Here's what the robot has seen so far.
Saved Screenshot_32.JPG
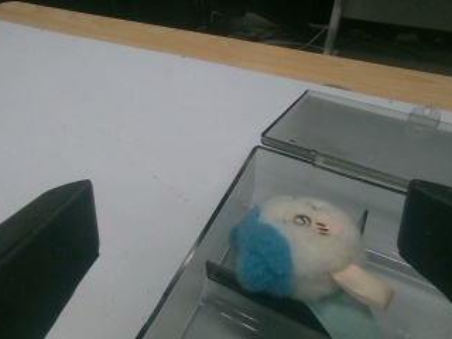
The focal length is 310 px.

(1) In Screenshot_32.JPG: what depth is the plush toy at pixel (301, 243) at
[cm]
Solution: 11.8
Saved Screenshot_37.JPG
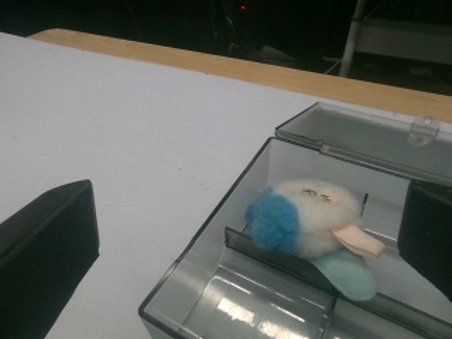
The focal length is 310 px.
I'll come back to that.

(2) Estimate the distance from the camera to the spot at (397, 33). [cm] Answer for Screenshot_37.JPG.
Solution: 137.4
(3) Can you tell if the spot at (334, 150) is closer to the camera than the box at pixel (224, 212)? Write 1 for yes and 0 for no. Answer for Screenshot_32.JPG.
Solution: 0
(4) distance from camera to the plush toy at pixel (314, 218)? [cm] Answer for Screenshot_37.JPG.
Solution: 13.7
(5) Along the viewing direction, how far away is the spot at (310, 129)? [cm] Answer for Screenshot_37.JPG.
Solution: 24.4
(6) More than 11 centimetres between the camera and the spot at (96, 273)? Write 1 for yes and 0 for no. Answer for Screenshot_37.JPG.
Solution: 1
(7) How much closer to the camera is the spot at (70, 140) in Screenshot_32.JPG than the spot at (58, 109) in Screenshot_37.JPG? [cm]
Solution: 7.2
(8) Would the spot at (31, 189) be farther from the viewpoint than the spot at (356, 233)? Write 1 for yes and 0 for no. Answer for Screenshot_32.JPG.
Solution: 1
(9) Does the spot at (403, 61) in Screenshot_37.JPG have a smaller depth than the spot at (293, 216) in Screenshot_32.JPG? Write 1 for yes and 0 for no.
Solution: 0
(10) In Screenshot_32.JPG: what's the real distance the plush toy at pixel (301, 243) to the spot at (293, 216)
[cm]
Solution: 1.6
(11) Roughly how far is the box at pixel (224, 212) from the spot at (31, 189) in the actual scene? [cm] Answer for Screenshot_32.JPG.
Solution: 13.9
